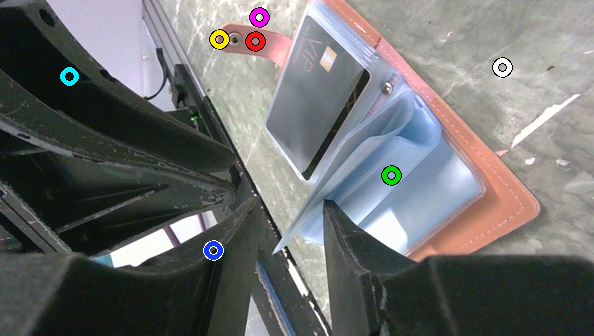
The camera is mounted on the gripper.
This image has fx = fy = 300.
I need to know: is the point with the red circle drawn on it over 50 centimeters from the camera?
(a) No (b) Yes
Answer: (a) No
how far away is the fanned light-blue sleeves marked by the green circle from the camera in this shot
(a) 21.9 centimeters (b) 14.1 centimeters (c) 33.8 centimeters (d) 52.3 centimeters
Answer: (b) 14.1 centimeters
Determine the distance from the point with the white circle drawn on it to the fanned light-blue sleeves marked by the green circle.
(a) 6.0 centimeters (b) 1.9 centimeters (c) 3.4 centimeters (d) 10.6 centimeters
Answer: (a) 6.0 centimeters
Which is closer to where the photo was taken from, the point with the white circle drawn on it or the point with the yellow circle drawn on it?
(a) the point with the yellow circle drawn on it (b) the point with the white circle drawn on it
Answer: (b) the point with the white circle drawn on it
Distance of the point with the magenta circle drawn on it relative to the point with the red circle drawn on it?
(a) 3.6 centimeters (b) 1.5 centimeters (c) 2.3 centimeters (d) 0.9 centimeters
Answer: (a) 3.6 centimeters
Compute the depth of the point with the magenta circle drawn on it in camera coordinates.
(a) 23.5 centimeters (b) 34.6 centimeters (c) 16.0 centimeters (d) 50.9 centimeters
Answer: (a) 23.5 centimeters
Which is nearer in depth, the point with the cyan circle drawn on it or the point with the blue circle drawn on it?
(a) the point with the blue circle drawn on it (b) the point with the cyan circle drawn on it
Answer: (a) the point with the blue circle drawn on it
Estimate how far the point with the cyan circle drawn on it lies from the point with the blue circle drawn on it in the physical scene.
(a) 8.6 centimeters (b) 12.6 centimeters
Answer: (b) 12.6 centimeters
